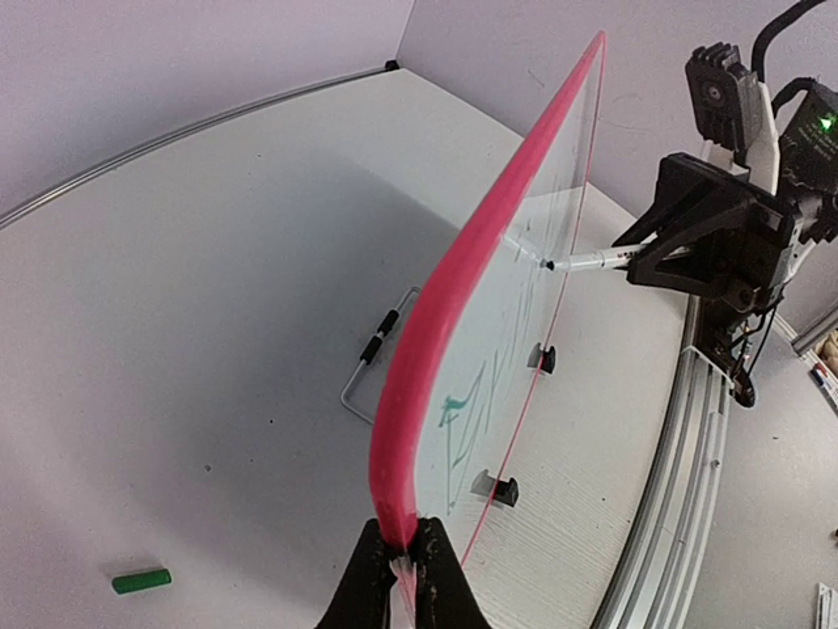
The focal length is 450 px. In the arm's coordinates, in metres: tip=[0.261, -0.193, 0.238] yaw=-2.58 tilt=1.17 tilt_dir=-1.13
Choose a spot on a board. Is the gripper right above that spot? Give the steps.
Board: pixel (445, 302)
Spot straight below the gripper: (409, 532)
Gap right in the image ≈ -0.011 m (measured parallel to the ground, though from here the point appears right of the landing spot)
Gap up in the image ≈ 0.020 m
Image right, in the arm's axes = (cos(yaw), sin(yaw)) = (cos(-2.58), sin(-2.58)) = (-0.846, -0.533)
Image up, in the arm's axes = (-sin(yaw), cos(yaw)) = (0.533, -0.846)
Move = gap right × image right + gap up × image up = -0.011 × (-0.846, -0.533) + 0.020 × (0.533, -0.846) = (0.020, -0.011) m
Goal = tip + move = (0.261, -0.193) + (0.020, -0.011) = (0.281, -0.204) m
Length of the move = √(0.020² + (-0.011)²) = 0.023 m
Lined up (within 0.02 m)? 0.023 ≥ 0.02, so no
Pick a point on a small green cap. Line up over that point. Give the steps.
Small green cap: pixel (139, 579)
Spot straight below the gripper: (409, 532)
Gap right in the image ≈ -0.125 m
Gap up in the image ≈ -0.016 m
Image right, in the arm's axes = (cos(yaw), sin(yaw)) = (cos(-2.58), sin(-2.58)) = (-0.846, -0.533)
Image up, in the arm's axes = (-sin(yaw), cos(yaw)) = (0.533, -0.846)
Move = gap right × image right + gap up × image up = -0.125 × (-0.846, -0.533) + (-0.016) × (0.533, -0.846) = (0.097, 0.080) m
Goal = tip + move = (0.261, -0.193) + (0.097, 0.080) = (0.358, -0.113) m
Length of the move = √(0.097² + 0.080²) = 0.126 m
Lined up to begin with (within 0.02 m)? 0.126 ≥ 0.02, so no
